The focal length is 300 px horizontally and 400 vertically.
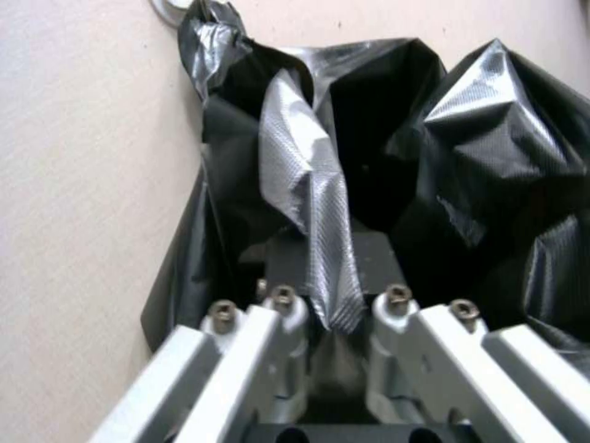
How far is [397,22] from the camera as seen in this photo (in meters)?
0.40

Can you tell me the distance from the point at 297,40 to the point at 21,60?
0.21m

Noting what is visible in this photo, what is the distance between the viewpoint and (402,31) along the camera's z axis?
0.40 meters

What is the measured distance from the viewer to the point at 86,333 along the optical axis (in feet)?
0.62

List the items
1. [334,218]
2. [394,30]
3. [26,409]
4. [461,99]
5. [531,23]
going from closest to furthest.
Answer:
1. [334,218]
2. [461,99]
3. [26,409]
4. [394,30]
5. [531,23]

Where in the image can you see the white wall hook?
(165,7)

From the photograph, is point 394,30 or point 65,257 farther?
point 394,30

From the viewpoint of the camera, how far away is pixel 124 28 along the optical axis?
0.688 feet

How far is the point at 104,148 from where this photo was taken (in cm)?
19.8

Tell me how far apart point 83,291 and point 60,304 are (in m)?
0.01

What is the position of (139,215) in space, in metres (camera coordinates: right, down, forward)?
(-0.109, -0.005, 0.208)

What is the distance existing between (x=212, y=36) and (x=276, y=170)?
12.9 cm

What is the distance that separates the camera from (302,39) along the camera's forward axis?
0.30 metres

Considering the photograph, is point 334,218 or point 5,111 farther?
point 5,111

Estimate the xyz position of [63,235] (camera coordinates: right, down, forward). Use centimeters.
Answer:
(-14.4, 0.5, 18.4)

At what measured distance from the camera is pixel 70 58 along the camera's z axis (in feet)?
0.63

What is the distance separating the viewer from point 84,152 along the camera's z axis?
0.631ft
